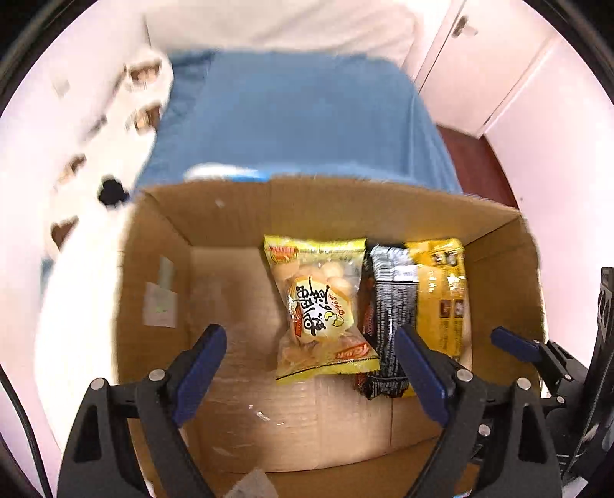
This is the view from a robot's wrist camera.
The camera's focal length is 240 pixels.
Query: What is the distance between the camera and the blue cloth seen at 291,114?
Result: 88.8 centimetres
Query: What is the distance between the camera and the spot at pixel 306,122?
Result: 88.4 centimetres
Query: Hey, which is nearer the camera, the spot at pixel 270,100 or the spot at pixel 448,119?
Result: the spot at pixel 270,100
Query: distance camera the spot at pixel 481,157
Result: 142.3 centimetres
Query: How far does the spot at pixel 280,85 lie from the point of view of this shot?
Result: 93.1 centimetres
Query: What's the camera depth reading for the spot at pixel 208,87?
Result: 87.3 centimetres
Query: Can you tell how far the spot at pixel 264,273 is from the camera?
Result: 24.0 centimetres
